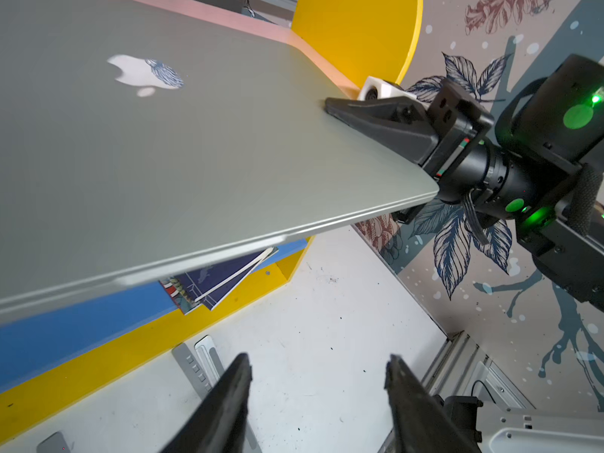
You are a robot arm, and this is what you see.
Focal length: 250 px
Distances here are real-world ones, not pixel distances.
Measured point to point, pixel x=586, y=186 and pixel x=258, y=43 are 29.2 centimetres apart.
The distance from the camera to pixel x=586, y=186 is 17.4 centimetres.
Relative to the camera, pixel x=513, y=47 sits at a depth of 44.9 centimetres.
Between pixel x=218, y=152 and pixel x=255, y=414, the one more in the foreground is pixel x=218, y=152.
In this image, the depth of pixel x=258, y=43 is roughly 23.7 centimetres.
